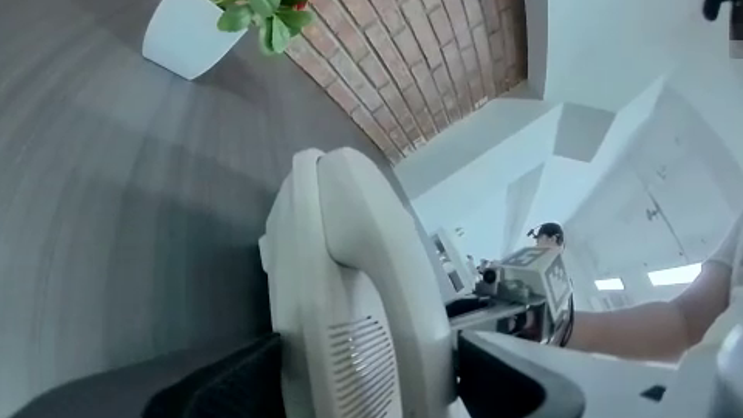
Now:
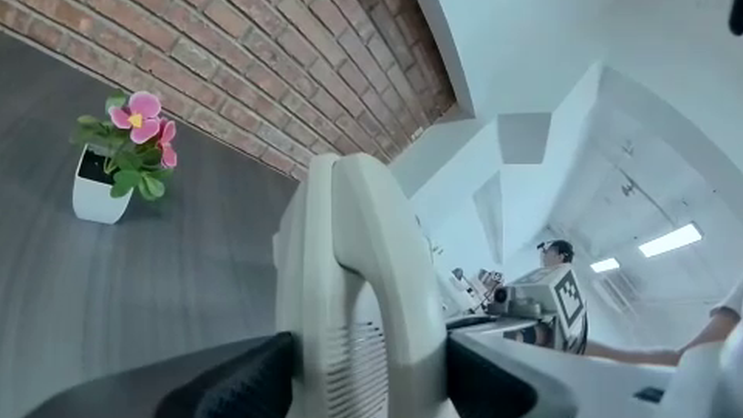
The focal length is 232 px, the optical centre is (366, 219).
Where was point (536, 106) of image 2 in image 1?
[602, 102]
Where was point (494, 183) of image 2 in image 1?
[534, 175]
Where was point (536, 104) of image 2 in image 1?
[603, 101]
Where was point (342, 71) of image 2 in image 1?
[432, 17]
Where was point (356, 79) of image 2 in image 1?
[443, 29]
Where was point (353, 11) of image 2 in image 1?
out of view
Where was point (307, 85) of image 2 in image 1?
[395, 21]
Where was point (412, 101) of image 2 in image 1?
[487, 67]
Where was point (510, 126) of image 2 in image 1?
[570, 117]
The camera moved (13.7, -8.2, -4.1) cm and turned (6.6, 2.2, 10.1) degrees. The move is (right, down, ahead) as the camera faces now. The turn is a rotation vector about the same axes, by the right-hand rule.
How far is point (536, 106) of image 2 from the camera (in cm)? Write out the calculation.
Same point in image 1: (602, 102)
Lens distortion: too large to triangulate
Depth by eye ≈ 71.7 cm
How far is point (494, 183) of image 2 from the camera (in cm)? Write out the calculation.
Same point in image 1: (534, 175)
Lens distortion: too large to triangulate
Depth by eye ≈ 139.4 cm
